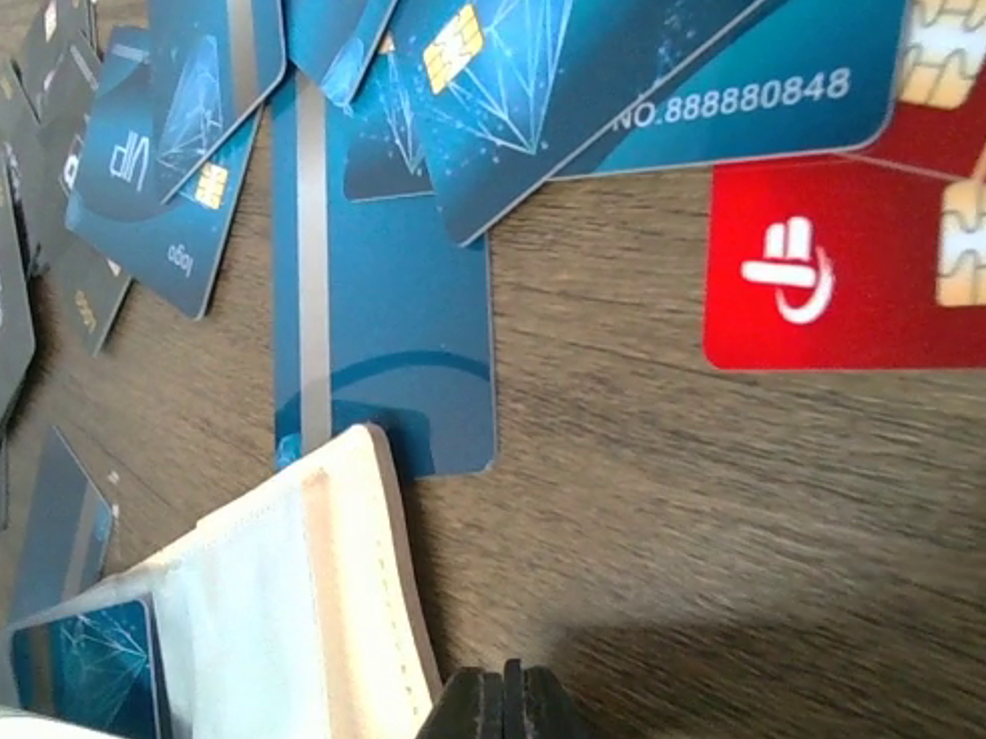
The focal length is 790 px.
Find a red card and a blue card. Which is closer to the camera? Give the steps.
Red card: at (848, 264), depth ≈ 7.4 cm
Blue card: at (169, 243), depth ≈ 17.1 cm
Depths: 7.4 < 17.1
Closer: red card
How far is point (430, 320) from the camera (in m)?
0.114
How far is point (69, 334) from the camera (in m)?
0.218
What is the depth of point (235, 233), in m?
0.157
